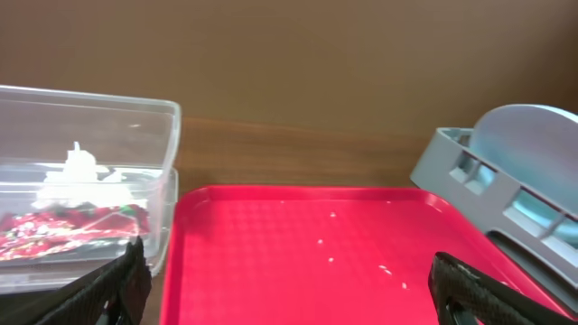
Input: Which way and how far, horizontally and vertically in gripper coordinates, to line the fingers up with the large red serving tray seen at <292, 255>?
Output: right 0.3 cm, down 16.3 cm
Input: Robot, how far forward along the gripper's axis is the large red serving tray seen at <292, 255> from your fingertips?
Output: 17.6 cm
